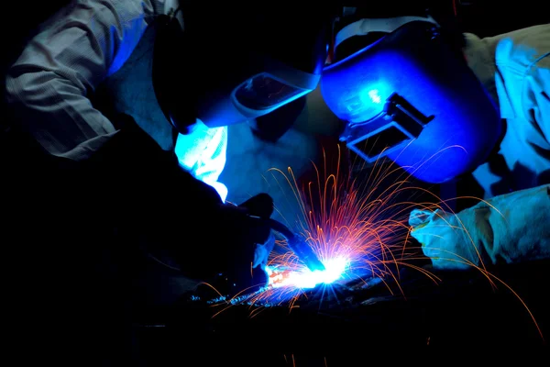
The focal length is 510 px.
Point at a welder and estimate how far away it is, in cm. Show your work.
Location: (451, 125)
Opposite edges: (368, 7), (546, 257)
Size in pixels = √((546 - 368)² + (257 - 7)²) = 307 px
Real size ≈ 50.4 cm
Depth = focal length × real size / size in pixels = 510 × 50.4 / 307 = 83.7 cm
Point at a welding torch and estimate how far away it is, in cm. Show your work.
Location: (287, 234)
Opposite edges: (225, 205), (324, 268)
Size in pixels = √((324 - 225)² + (268 - 205)²) = 117 px
Real size ≈ 18.3 cm
Depth = focal length × real size / size in pixels = 510 × 18.3 / 117 = 79.8 cm
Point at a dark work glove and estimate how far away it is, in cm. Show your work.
Location: (246, 243)
Opposite edges: (240, 290), (253, 196)
Size in pixels = √((253 - 240)² + (290 - 196)²) = 95 px
Real size ≈ 14.5 cm
Depth = focal length × real size / size in pixels = 510 × 14.5 / 95 = 77.8 cm
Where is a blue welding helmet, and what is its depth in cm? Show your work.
Location: (411, 99)
Opposite edges: (335, 38), (484, 160)
Size in pixels = √((484 - 335)² + (160 - 38)²) = 193 px
Real size ≈ 31.9 cm
Depth = focal length × real size / size in pixels = 510 × 31.9 / 193 = 84.3 cm
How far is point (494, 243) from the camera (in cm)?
69.3
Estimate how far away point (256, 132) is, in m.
1.21
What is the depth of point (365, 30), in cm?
86.6
